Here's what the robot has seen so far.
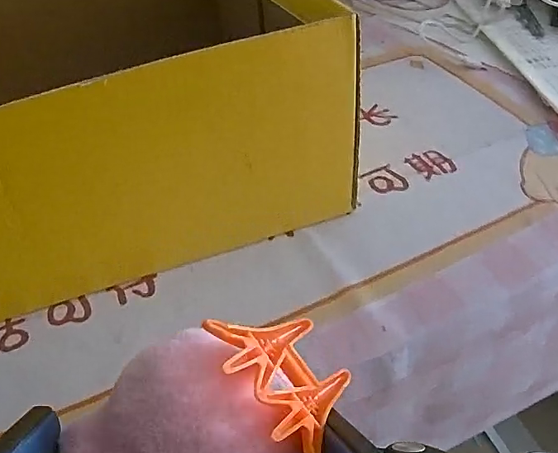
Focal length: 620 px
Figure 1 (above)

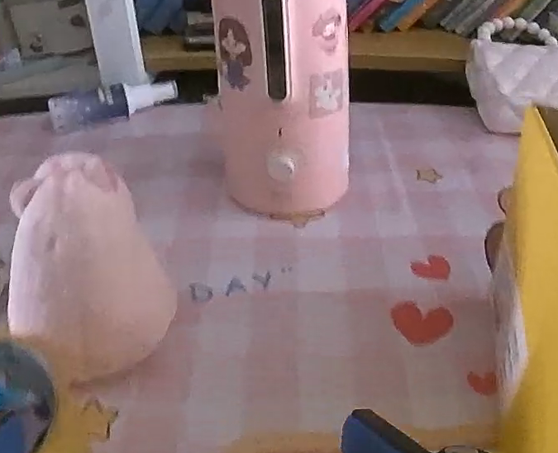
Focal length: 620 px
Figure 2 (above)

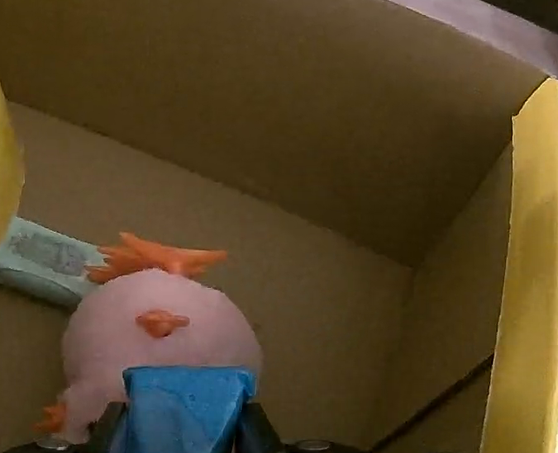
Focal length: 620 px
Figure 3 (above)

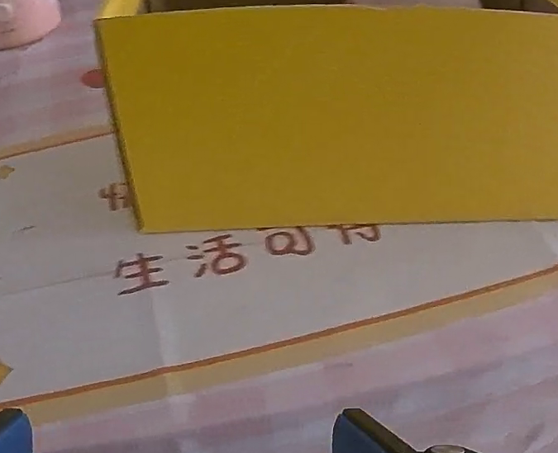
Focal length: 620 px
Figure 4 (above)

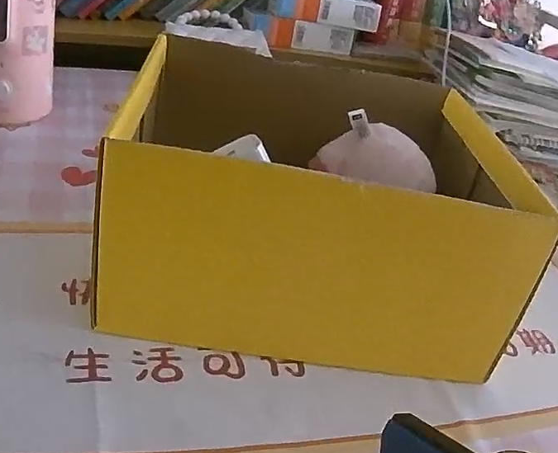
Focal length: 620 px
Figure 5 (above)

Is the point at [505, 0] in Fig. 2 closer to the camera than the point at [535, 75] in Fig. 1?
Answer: No.
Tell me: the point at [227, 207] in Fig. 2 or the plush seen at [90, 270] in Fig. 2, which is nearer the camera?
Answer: The plush seen at [90, 270] in Fig. 2.
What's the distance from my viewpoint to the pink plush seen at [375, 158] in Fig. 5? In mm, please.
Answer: 414 mm.
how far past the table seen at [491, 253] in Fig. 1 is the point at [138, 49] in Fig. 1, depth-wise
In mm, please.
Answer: 123 mm.
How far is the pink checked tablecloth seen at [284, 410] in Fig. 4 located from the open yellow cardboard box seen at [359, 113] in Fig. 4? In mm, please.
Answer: 131 mm.
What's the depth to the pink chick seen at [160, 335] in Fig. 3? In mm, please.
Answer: 173 mm.
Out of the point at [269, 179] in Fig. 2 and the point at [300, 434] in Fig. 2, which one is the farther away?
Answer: The point at [269, 179] in Fig. 2.
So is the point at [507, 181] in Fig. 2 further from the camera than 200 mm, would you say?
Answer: Yes.
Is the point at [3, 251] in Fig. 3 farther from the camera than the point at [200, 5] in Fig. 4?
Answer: No.
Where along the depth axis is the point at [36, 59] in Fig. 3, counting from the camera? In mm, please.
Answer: 255 mm.
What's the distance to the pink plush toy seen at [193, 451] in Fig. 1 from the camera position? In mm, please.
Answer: 115 mm.
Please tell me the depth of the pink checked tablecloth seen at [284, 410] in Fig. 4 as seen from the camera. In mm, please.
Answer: 237 mm.
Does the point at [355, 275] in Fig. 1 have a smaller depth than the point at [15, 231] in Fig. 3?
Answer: No.
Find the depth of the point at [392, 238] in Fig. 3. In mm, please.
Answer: 267 mm.
